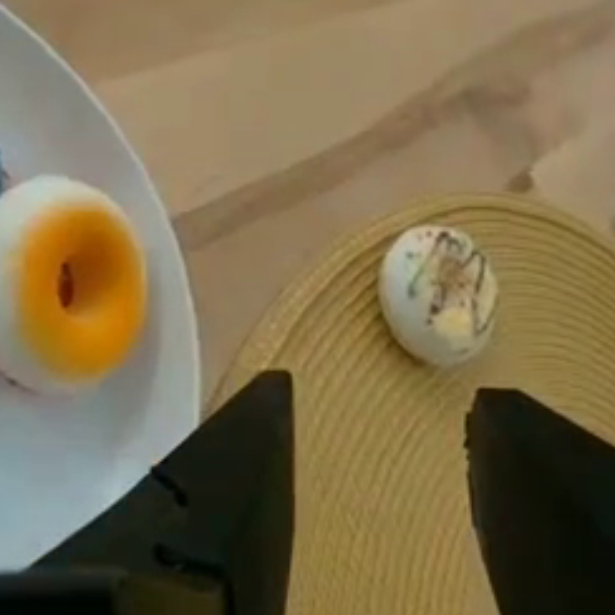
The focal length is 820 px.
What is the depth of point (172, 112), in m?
0.25
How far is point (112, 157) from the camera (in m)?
0.21
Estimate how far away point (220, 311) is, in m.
0.24
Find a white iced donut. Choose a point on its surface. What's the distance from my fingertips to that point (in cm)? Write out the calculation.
Where the fingertips would meet: pixel (392, 413), depth ≈ 11.0 cm
White iced donut: pixel (437, 283), depth ≈ 27.4 cm
Forward = object depth − fingertip depth = 27.4 − 11.0 = 16.4 cm
Right of the fingertips ≈ 3.0 cm
Down from the fingertips ≈ -1.5 cm
Straight-line distance = √(forward² + right² + down²) = √(16.4² + 3.0² + (-1.5)²) = 16.7 cm
